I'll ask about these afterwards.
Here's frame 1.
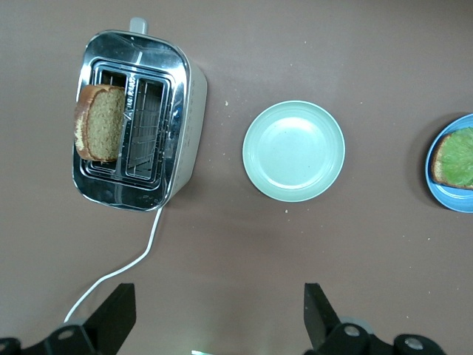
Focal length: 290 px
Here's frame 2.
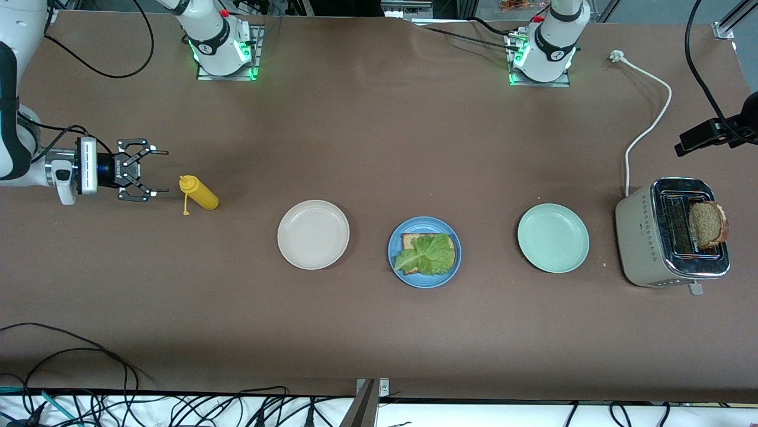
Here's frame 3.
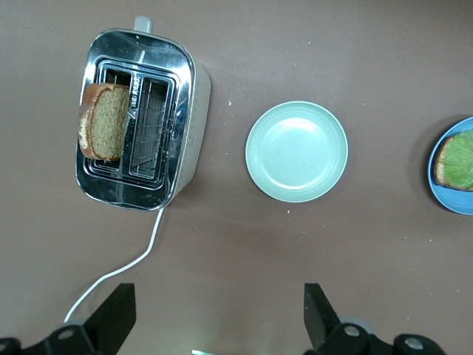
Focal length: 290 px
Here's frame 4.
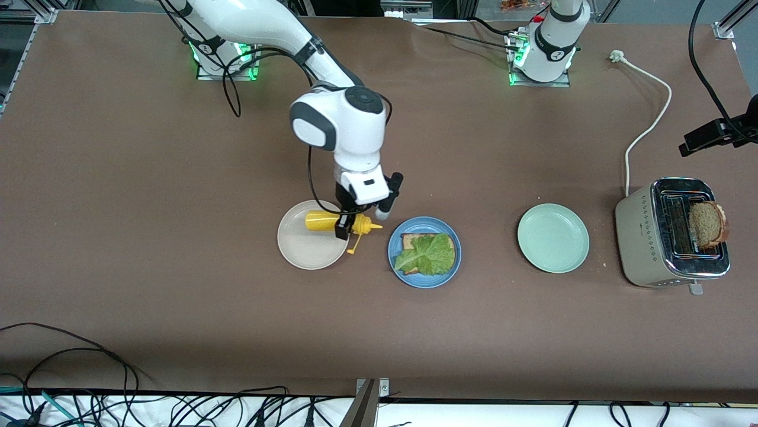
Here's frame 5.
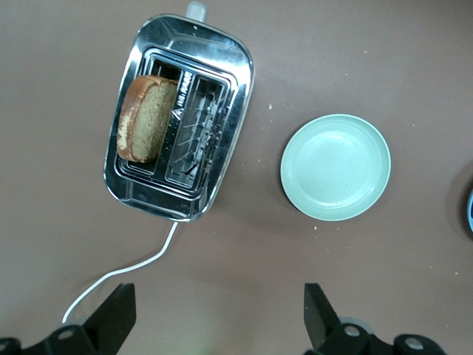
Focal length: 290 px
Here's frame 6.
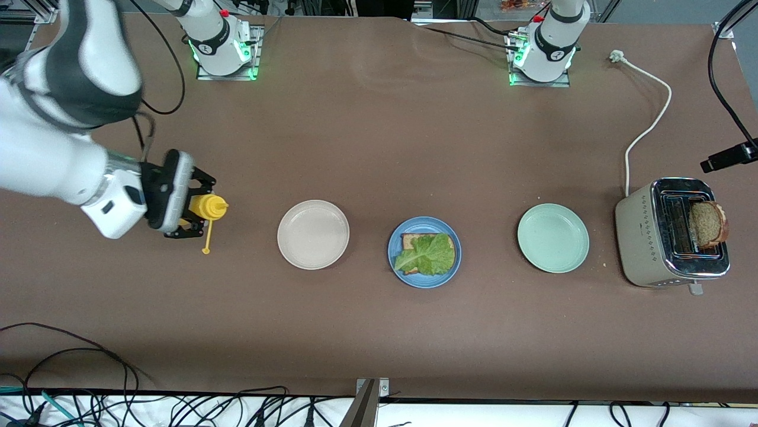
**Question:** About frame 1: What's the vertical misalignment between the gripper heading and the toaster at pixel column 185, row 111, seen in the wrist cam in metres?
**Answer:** 0.137 up

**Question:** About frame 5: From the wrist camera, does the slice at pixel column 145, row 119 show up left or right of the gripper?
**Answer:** left

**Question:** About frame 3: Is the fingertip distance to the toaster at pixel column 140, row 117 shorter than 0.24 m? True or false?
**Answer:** False.

